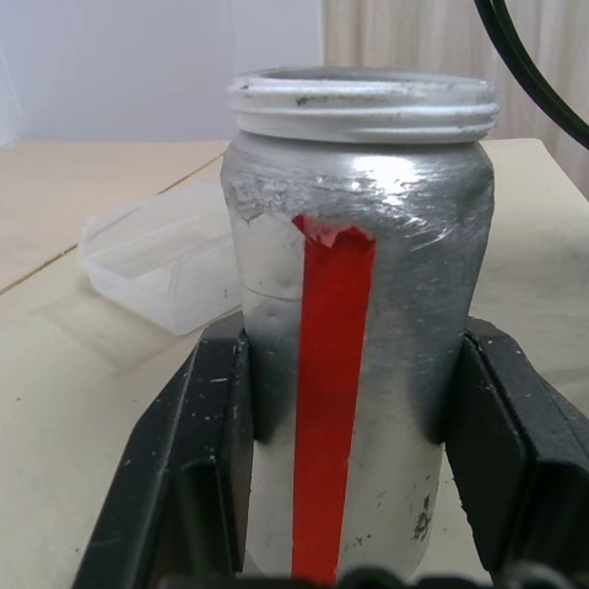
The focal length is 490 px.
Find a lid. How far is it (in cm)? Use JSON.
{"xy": [347, 104], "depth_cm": 6.1}
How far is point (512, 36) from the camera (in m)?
0.153
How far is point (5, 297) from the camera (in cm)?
30.3
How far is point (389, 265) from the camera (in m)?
0.065
